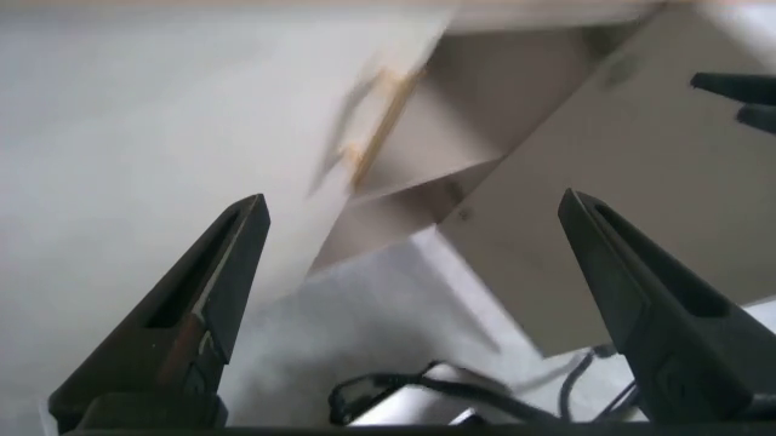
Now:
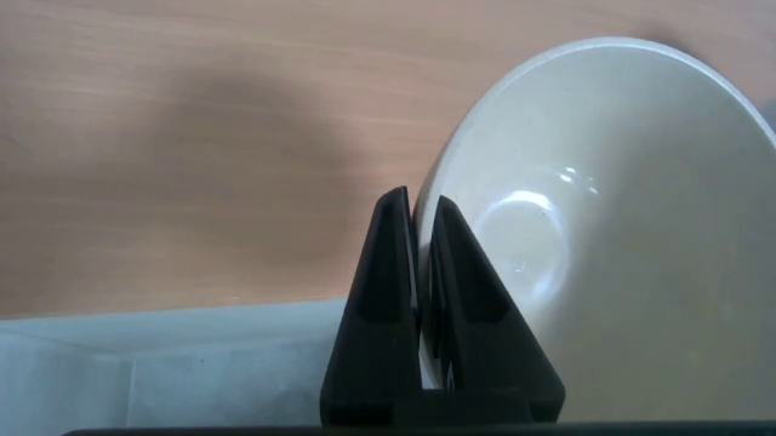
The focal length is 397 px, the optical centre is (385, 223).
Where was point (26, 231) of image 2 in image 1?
out of view
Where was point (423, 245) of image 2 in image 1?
moved
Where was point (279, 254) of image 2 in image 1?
out of view
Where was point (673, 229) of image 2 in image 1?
out of view
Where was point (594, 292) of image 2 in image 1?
out of view
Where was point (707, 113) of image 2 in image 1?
out of view
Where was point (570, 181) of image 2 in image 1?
out of view
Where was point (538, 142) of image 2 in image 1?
out of view
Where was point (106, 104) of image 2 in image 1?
out of view
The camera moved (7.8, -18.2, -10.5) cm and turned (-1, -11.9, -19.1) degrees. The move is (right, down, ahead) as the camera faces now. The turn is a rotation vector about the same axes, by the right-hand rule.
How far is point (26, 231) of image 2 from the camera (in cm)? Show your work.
Match in image 1: out of view, so can't triangulate
Estimated depth ≈ 19.4 cm
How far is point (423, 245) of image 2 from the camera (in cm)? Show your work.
Match in image 1: it moved, so can't triangulate
Estimated depth ≈ 10.1 cm
